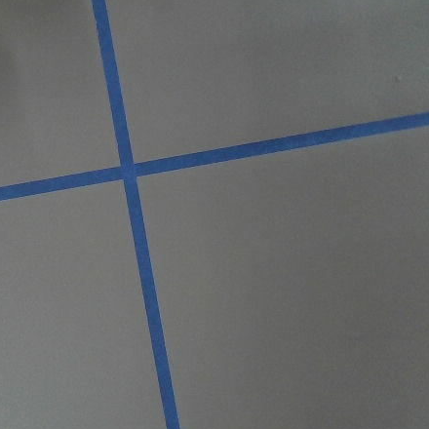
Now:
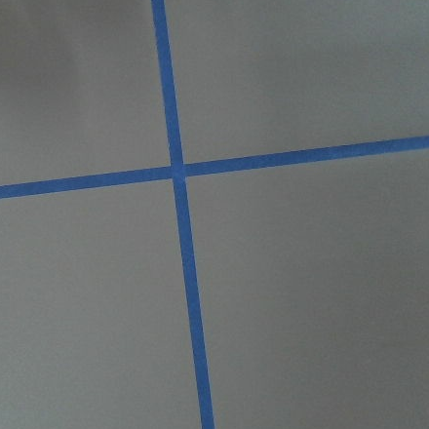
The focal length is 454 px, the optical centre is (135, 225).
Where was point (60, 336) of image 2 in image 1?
[16, 349]
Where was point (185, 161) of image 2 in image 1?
[135, 160]
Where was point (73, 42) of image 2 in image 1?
[10, 41]
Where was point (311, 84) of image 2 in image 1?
[262, 72]
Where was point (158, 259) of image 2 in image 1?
[113, 264]
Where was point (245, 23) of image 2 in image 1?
[189, 11]
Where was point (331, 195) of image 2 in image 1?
[288, 188]
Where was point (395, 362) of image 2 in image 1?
[364, 357]
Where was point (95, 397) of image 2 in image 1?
[56, 410]
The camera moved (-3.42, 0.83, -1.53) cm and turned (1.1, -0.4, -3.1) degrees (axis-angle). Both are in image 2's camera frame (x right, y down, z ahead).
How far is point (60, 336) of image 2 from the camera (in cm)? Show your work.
Same point in image 1: (16, 349)
Lens distortion: small
Without the rotation = (16, 349) rotated by (-1.1, 0.4, 3.1) degrees = (12, 352)
Disparity in x = 12 - 60 = -48 px
Pixels from centre = 12 - 135 = -123 px
Depth = (focal length * move right - pixels from centre * move ahead) / disparity = (454 * (-3.42) - (-123) * (-1.53)) / (-48) = (-1552.68 - 188.19) / (-48) = -1740.87 / (-48) = 36.3 cm
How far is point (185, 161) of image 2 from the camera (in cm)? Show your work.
Same point in image 1: (135, 160)
Lens distortion: small
Without the rotation = (135, 160) rotated by (-1.1, 0.4, 3.1) degrees = (141, 169)
Disparity in x = 141 - 185 = -44 px
Pixels from centre = 141 - 135 = 6 px
Depth = (focal length * move right - pixels from centre * move ahead) / disparity = (454 * (-3.42) - 6 * (-1.53)) / (-44) = (-1552.68 - (-9.18)) / (-44) = -1543.5 / (-44) = 35.1 cm
